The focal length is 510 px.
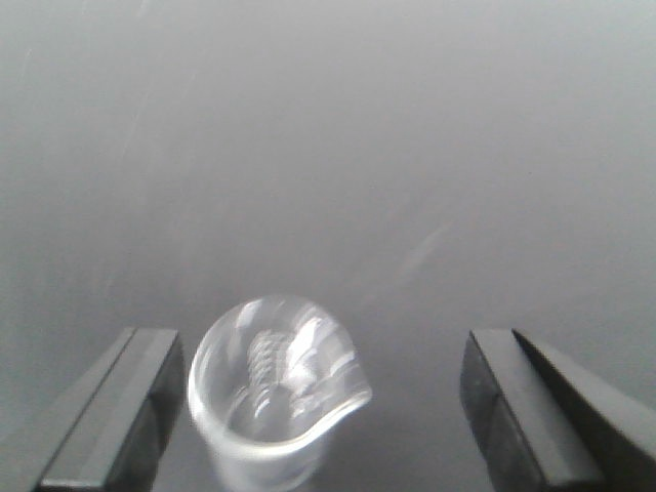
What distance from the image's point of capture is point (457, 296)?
240 mm

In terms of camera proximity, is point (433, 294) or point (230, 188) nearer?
point (433, 294)

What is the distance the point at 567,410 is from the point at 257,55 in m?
0.328

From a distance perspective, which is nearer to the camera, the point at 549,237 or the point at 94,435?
the point at 94,435

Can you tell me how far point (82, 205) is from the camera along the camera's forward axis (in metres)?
0.256

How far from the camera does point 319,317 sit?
0.230 m

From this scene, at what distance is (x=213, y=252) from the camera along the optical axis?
0.799 ft

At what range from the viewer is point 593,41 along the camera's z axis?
16.37 inches

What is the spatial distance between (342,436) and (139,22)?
1.082ft

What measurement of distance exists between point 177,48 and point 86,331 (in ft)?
0.736

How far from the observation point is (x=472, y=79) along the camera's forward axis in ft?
1.194

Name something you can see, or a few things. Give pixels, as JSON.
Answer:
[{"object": "beaker", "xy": [272, 394]}]

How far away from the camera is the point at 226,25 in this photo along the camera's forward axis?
0.385 m

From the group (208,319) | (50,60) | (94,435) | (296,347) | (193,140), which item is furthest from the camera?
(50,60)

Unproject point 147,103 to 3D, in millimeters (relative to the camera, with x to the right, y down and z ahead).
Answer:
(-112, -78, 316)

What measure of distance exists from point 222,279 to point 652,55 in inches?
15.29

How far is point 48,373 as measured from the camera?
0.199m

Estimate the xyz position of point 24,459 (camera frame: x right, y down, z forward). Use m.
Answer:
(-0.041, 0.031, 0.069)
